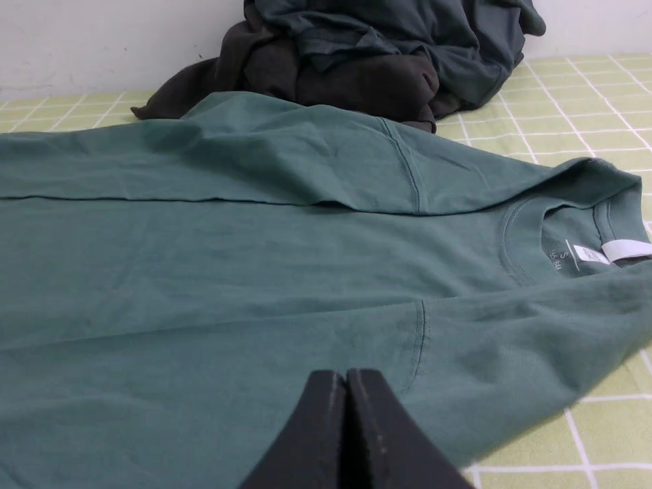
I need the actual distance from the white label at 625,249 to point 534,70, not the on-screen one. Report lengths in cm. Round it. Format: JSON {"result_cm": 36}
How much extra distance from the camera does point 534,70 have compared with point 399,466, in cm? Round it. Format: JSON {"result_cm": 59}
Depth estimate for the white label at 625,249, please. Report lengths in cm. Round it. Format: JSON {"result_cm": 38}
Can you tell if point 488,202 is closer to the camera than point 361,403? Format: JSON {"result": false}
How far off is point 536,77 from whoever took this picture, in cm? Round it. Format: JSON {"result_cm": 66}
